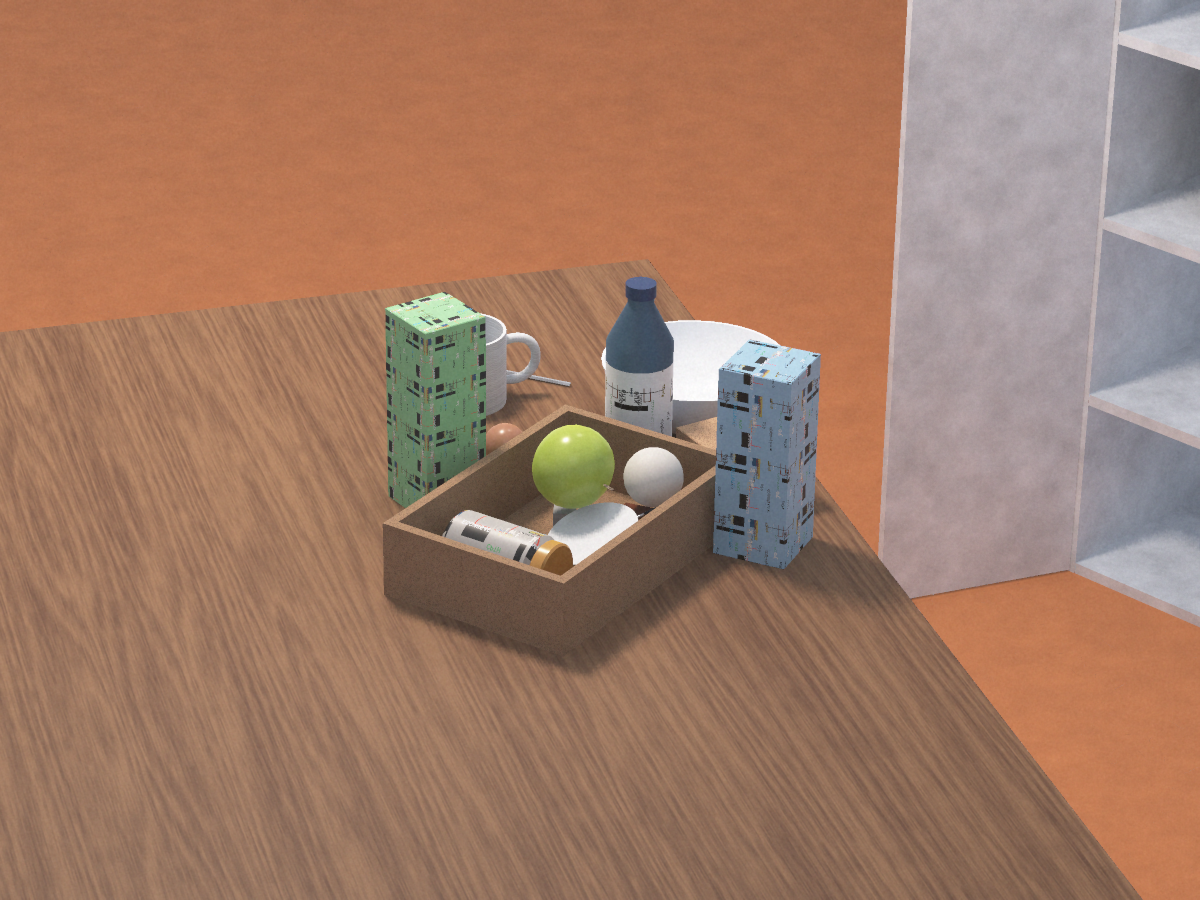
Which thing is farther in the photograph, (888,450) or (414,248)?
(414,248)

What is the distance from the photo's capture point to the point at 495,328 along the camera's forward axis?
145.52 inches

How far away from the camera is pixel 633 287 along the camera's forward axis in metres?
3.472

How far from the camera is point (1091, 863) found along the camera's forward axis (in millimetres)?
2953

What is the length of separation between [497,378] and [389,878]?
2.814ft

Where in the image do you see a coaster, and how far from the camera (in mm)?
[592, 527], 3382 mm

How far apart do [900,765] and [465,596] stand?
17.67 inches

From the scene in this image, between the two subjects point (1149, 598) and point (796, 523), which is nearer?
point (796, 523)

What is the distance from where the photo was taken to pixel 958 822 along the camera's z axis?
3.005 metres

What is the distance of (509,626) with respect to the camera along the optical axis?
326.5 cm

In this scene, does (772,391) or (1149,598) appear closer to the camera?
(772,391)

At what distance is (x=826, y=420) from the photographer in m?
5.142

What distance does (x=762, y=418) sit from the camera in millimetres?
3331

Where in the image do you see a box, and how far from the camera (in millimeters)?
(433, 393), 3405 millimeters

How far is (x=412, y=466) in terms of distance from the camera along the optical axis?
345.7 cm

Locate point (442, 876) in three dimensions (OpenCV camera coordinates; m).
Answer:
(-0.128, 0.346, 2.924)

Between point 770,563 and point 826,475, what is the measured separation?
1604mm

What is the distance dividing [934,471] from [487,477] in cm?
129.6

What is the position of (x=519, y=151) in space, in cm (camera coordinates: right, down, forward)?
(-13.4, -49.9, 602.9)
